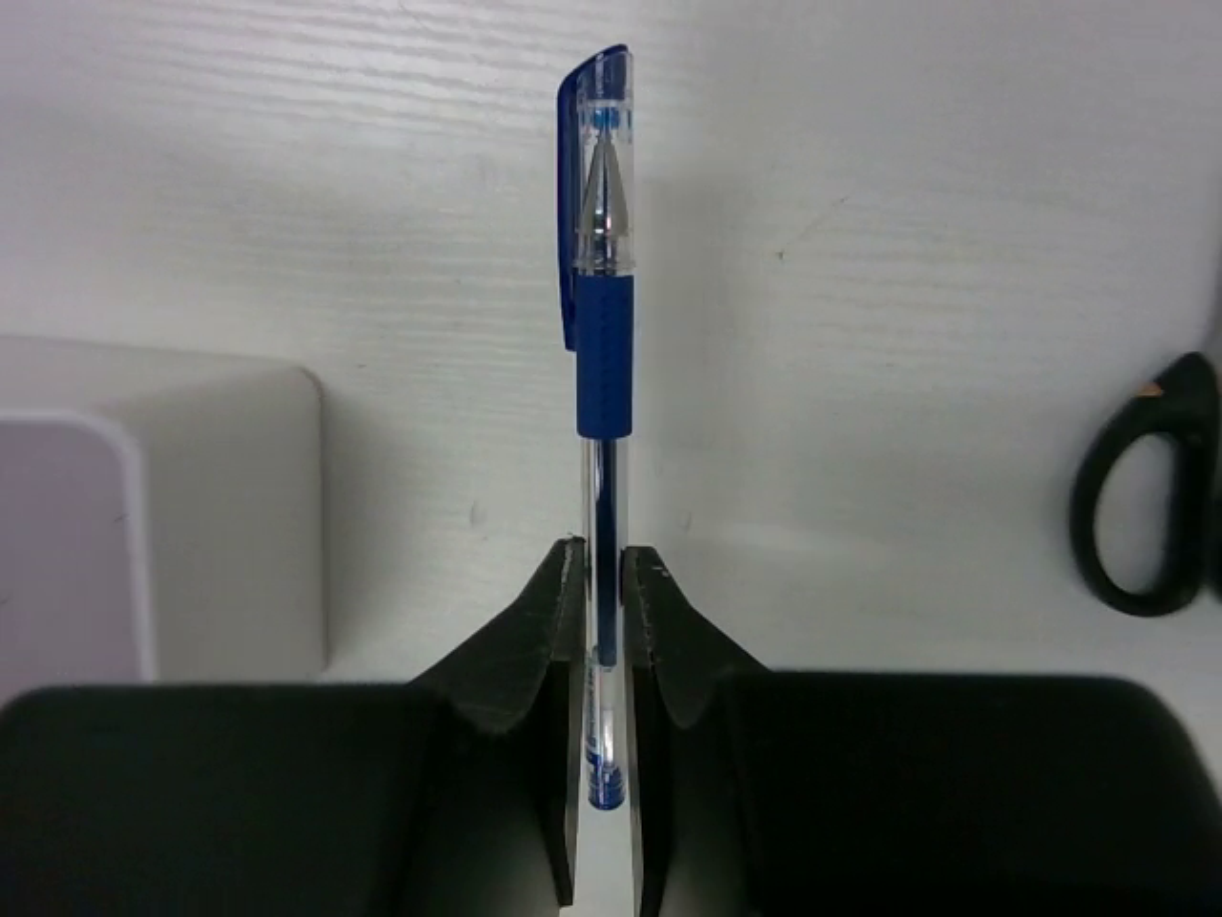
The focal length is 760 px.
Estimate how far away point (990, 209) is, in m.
0.166
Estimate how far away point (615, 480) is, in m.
0.138
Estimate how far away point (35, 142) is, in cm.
18.1
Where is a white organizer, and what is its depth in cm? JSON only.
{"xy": [163, 478], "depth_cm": 12.8}
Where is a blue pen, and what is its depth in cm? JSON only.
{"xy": [596, 94], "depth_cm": 12.1}
